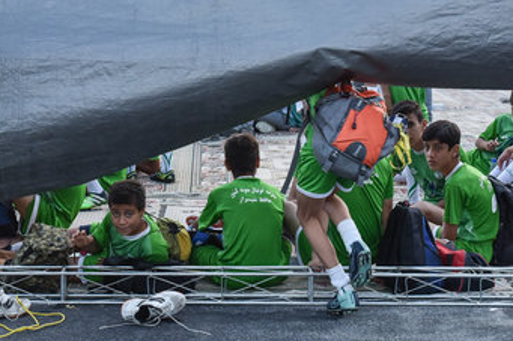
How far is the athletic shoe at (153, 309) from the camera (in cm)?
588.3
